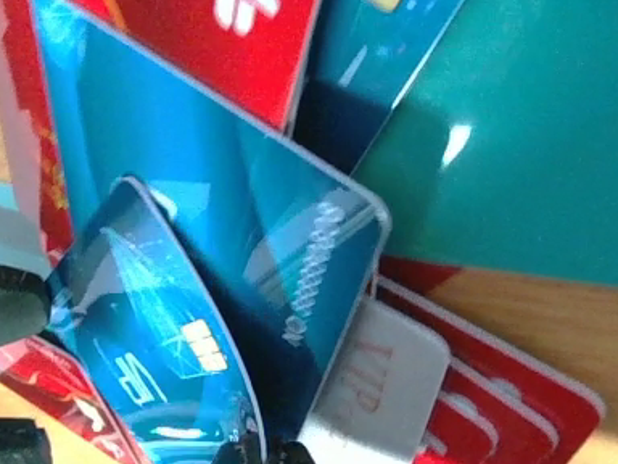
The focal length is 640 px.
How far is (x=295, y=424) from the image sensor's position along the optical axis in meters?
0.096

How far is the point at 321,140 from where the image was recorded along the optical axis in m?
0.070

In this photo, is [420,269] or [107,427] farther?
[107,427]

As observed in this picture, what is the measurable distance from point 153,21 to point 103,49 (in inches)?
0.42

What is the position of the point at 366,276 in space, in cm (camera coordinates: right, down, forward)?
(0.6, 0.5, 7.2)

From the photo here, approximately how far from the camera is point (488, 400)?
0.079m

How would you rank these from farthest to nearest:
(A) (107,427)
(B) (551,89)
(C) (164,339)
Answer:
(A) (107,427), (C) (164,339), (B) (551,89)

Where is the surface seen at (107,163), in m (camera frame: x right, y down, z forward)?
(-0.029, -0.010, 0.089)

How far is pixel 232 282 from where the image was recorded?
0.086m

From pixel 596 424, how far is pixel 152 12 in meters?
0.067

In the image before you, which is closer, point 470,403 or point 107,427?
point 470,403

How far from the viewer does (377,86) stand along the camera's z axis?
6.2cm

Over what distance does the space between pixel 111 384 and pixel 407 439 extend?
74 mm

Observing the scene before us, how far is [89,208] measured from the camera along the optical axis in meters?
0.100

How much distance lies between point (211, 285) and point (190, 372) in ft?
0.083

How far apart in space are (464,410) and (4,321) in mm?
107

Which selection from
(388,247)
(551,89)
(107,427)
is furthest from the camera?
(107,427)

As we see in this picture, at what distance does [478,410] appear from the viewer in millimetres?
81

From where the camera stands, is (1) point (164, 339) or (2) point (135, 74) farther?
(1) point (164, 339)

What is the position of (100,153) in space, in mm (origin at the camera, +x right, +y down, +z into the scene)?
(-30, -11, 88)

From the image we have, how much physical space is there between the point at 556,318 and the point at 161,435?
0.093 metres

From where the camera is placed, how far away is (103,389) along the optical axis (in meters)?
0.141

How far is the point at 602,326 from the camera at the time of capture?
0.068 meters
